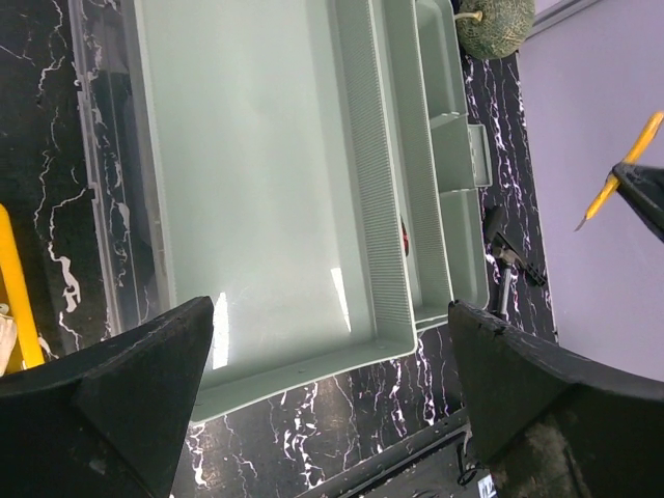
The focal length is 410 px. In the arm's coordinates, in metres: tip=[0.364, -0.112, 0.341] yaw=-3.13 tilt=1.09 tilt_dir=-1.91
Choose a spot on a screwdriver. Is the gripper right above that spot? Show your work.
Screwdriver: at (612, 178)
Where the gripper would land: (158, 299)
Offset right in the picture ≈ 0.389 m
Offset up in the picture ≈ 0.134 m
Picture right, in the arm's axes = (cos(yaw), sin(yaw)) = (cos(-3.13), sin(-3.13)) = (-1.000, -0.012)
Picture up, in the arm's axes = (-sin(yaw), cos(yaw)) = (0.012, -1.000)
Move = offset right · picture right + offset up · picture up = 0.389 · (-1.000, -0.012) + 0.134 · (0.012, -1.000) = (-0.387, -0.139) m
Target = tip + move = (0.364, -0.112) + (-0.387, -0.139) = (-0.023, -0.251) m
Length of the move = √((-0.387)² + (-0.139)²) = 0.411 m
Lined up (within 0.02 m)? 0.411 ≥ 0.02, so no
